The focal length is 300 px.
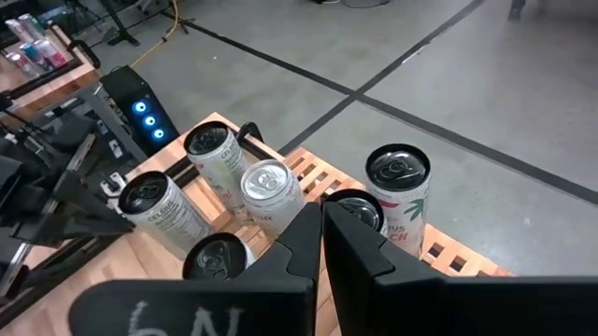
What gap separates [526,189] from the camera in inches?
56.83

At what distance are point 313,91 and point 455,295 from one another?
7.674ft

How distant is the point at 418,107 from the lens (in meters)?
1.96

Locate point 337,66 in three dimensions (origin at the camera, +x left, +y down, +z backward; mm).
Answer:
(-329, -798, -2460)

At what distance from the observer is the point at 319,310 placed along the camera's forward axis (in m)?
0.35

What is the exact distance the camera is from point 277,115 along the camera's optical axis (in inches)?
87.21

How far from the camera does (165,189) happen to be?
1.001 ft

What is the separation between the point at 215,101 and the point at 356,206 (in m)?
2.45

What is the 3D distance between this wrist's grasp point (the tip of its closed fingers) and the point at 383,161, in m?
0.18

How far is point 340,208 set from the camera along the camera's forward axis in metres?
0.10

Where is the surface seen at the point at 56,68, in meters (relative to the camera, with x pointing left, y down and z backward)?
(1.140, -0.457, -1.422)

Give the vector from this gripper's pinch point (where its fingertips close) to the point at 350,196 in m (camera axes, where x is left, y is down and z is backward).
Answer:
(-0.034, 0.008, -0.146)

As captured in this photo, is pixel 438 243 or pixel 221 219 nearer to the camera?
pixel 438 243

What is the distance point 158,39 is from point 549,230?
406.9cm

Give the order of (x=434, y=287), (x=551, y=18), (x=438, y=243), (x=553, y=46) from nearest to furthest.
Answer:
(x=434, y=287) < (x=438, y=243) < (x=553, y=46) < (x=551, y=18)

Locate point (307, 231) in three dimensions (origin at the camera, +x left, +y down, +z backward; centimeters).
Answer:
(-0.3, 1.7, -7.9)

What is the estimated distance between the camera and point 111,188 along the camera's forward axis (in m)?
0.76

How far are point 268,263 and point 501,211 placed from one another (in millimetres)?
1652

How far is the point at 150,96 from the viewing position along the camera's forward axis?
197.7 cm

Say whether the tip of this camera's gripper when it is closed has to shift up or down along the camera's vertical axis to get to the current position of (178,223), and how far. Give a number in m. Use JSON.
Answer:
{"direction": "down", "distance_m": 0.046}

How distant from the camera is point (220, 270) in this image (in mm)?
233

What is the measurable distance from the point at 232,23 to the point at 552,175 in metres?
3.30

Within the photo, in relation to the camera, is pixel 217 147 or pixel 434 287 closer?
pixel 434 287

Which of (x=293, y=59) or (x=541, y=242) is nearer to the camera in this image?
(x=541, y=242)

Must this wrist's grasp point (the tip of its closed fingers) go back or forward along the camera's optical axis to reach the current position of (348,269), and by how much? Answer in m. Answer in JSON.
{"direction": "back", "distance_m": 0.036}

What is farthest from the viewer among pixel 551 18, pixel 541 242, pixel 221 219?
pixel 551 18

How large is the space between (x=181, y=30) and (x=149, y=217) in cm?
401.0
